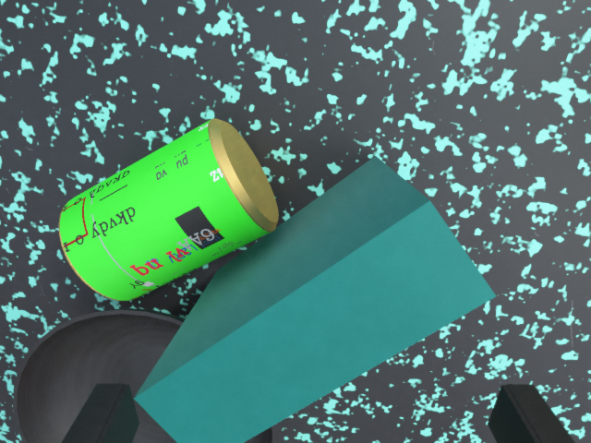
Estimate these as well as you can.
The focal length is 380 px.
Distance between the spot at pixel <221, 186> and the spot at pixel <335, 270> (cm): 8
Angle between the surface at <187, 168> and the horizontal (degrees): 30
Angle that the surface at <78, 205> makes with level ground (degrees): 56
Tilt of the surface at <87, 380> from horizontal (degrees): 28
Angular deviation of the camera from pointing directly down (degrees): 17
